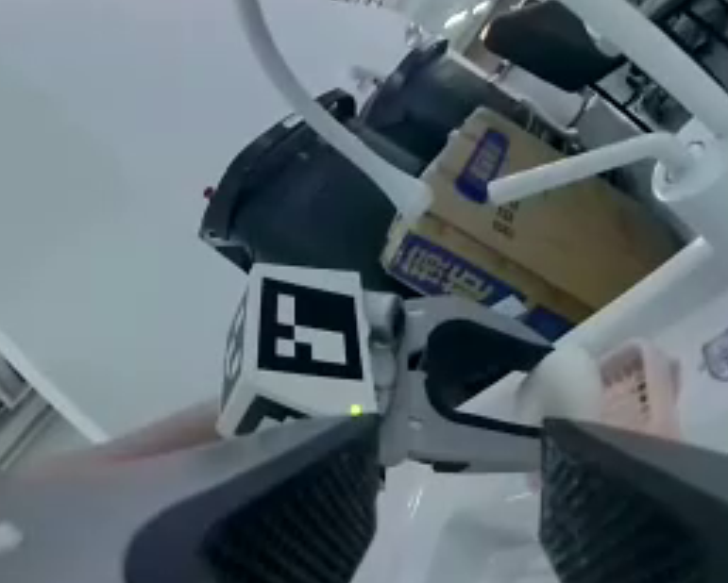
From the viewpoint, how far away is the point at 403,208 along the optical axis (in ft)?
1.000

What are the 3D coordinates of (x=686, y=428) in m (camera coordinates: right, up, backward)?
(0.175, -0.086, -0.198)

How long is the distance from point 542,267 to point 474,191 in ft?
0.641

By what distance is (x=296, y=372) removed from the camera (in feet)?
0.649

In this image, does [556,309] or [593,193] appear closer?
[556,309]

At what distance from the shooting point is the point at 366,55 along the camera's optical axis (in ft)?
9.439

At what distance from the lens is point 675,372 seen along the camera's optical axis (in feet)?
0.724

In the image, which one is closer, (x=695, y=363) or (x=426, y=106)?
(x=695, y=363)

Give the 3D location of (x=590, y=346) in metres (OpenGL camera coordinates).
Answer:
(0.165, -0.046, -0.291)

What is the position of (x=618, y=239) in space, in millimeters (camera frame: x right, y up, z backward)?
(550, 101, -819)

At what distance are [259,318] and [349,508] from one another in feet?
0.408

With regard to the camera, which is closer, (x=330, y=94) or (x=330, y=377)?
(x=330, y=377)

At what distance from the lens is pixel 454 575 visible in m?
0.344

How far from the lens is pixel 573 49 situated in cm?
109.0

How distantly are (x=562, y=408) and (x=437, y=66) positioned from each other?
5.136 feet

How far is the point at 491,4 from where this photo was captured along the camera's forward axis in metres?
4.253

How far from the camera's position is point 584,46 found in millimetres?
1051

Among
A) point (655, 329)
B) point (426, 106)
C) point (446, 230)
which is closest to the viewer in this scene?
point (655, 329)

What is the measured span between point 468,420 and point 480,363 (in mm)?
64

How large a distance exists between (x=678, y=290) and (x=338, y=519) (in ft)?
0.812

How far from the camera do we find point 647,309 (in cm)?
24.7

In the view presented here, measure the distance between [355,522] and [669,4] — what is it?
1376mm

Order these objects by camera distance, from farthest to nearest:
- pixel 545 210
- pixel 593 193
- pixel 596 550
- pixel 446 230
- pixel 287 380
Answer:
1. pixel 593 193
2. pixel 545 210
3. pixel 446 230
4. pixel 287 380
5. pixel 596 550
